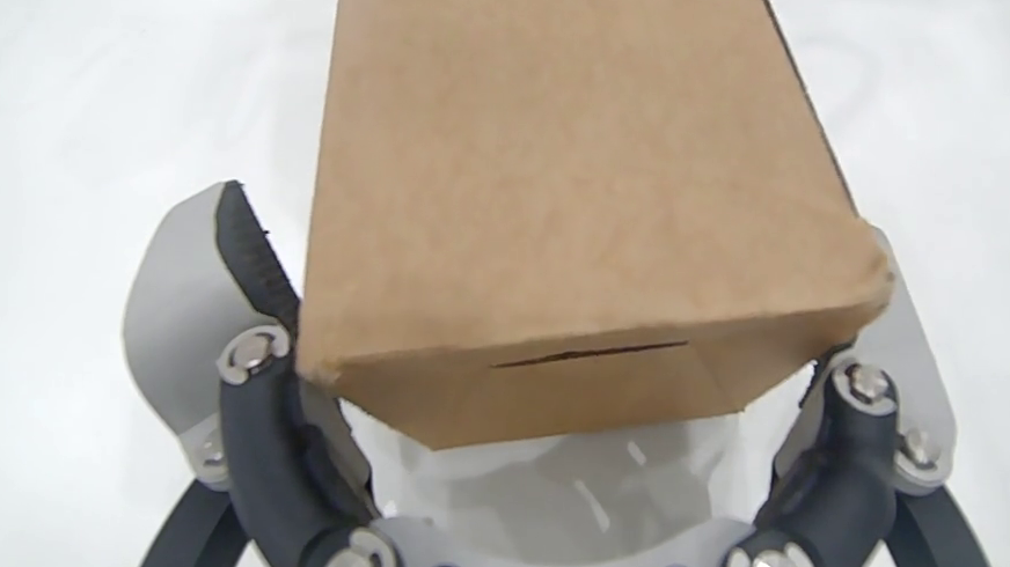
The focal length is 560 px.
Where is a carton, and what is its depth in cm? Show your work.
Pixel: (583, 210)
Endpoints: (316, 182), (834, 161)
Size in pixels = sqrt((834 - 316)^2 + (182 - 161)^2) = 518 px
Physical size ≈ 8.1 cm
Depth = focal length * physical size / size in pixels = 560 * 8.1 / 518 = 8.8 cm
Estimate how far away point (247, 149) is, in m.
0.182
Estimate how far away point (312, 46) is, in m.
0.205
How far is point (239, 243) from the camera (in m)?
0.093
